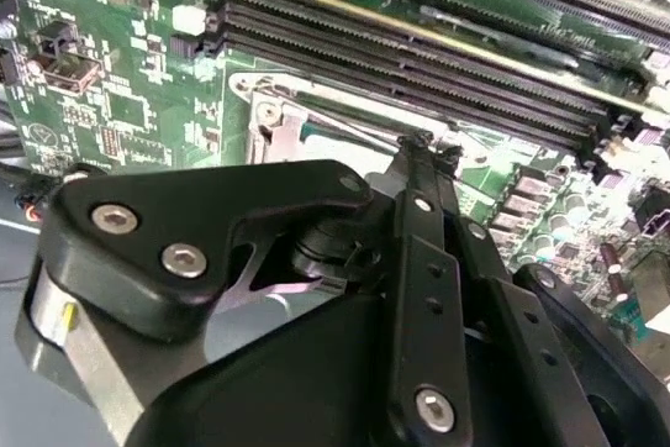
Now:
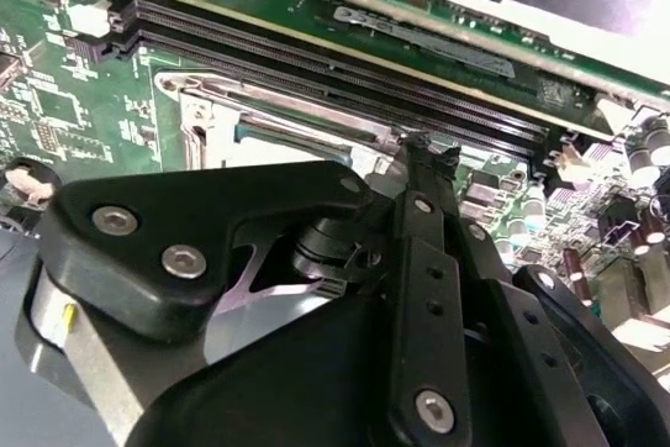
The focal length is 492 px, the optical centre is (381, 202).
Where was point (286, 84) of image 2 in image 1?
[356, 82]
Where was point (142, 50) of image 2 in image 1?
[223, 51]
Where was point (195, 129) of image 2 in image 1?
[261, 129]
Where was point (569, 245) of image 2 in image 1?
[606, 239]
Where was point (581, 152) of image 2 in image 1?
[631, 139]
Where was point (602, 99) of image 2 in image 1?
[653, 87]
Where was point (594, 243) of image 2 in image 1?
[629, 238]
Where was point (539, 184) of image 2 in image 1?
[588, 173]
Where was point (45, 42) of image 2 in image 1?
[127, 47]
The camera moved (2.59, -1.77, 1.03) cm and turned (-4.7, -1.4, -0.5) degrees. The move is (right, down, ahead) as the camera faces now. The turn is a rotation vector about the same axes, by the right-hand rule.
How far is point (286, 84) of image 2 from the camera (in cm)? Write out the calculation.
Match in image 1: (356, 82)
Lens distortion: small
With the camera's turn undone = (356, 82) rotated by (4.7, 1.4, 0.5) degrees = (369, 38)
Shift in x = 369 - 286 = 83 px
Pixels from centre = 369 - 381 = -12 px
Depth = (focal length * move right - pixels from centre * move ahead) / shift = (492 * 2.59 - (-12) * 1.03) / 83 = (1274.28 - (-12.36)) / 83 = 1286.64 / 83 = 15.5 cm
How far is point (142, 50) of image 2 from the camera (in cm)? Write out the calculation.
Match in image 1: (223, 51)
Lens distortion: small
With the camera's turn undone = (223, 51) rotated by (4.7, 1.4, 0.5) degrees = (233, 6)
Shift in x = 233 - 142 = 91 px
Pixels from centre = 233 - 381 = -148 px
Depth = (focal length * move right - pixels from centre * move ahead) / shift = (492 * 2.59 - (-148) * 1.03) / 91 = (1274.28 - (-152.44)) / 91 = 1426.72 / 91 = 15.7 cm
